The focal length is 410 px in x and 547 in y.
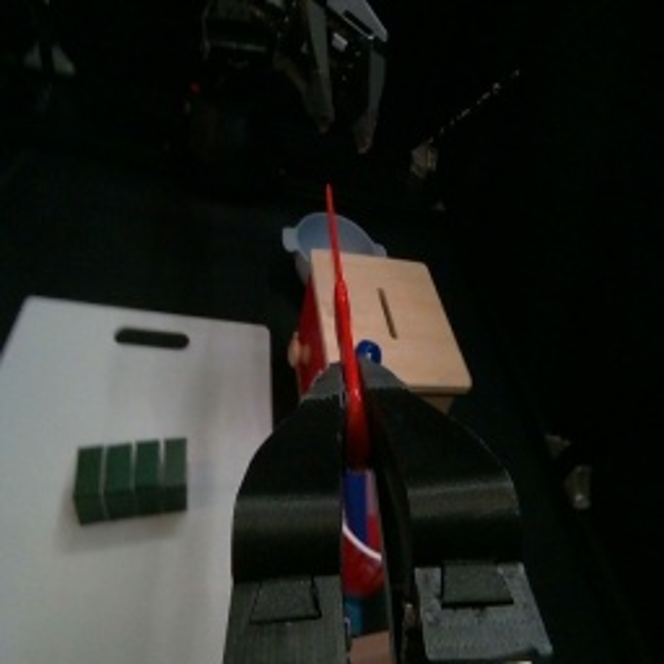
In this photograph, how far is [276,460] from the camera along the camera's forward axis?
84mm

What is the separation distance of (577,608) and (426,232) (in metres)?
0.50

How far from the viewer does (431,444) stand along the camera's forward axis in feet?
0.28

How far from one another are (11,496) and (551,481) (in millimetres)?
555

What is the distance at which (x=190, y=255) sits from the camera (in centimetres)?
57.4

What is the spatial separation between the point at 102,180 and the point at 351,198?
1.302 ft

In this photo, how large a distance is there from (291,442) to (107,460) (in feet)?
1.03

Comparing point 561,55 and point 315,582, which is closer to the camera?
point 315,582

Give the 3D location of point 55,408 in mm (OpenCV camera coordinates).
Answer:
(-274, 58, 397)

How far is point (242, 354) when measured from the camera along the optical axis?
49.7cm

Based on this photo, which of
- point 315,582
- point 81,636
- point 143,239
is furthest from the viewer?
point 143,239

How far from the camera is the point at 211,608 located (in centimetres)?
33.4

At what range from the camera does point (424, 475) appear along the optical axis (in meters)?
0.08

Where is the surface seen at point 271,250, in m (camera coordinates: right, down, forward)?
(-0.098, -0.092, 0.631)

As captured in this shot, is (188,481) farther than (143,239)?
No

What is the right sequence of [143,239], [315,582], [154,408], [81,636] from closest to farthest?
[315,582]
[81,636]
[154,408]
[143,239]

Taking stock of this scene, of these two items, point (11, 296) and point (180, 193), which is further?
point (180, 193)

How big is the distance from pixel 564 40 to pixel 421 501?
2.007ft

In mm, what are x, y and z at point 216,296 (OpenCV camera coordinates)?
(-156, -33, 542)

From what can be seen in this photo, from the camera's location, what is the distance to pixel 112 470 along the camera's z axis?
33.6 centimetres

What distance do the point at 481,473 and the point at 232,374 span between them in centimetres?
42.6

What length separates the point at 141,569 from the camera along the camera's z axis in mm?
336

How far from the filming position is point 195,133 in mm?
612
